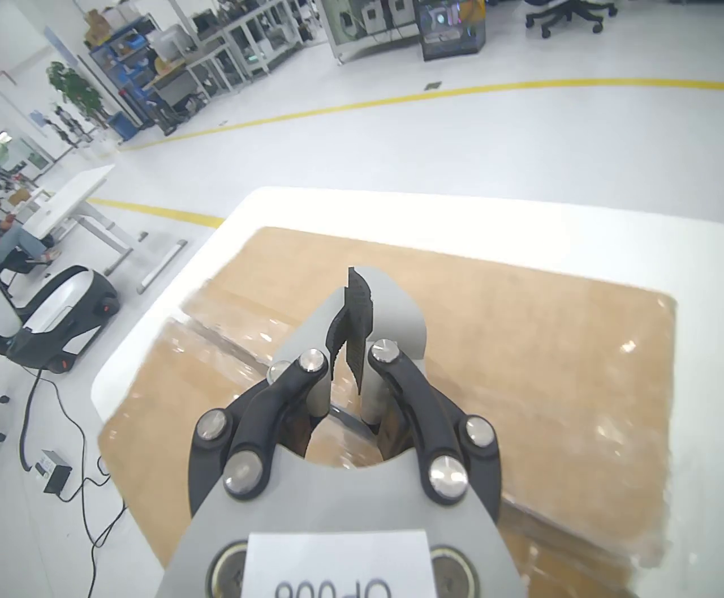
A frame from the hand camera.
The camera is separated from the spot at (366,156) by 1.74 metres.
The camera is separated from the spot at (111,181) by 3.73 metres.
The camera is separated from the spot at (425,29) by 2.10 metres.
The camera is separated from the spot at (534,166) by 1.21 metres.
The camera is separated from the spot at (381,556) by 0.04 metres.
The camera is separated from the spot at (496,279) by 0.16 metres.
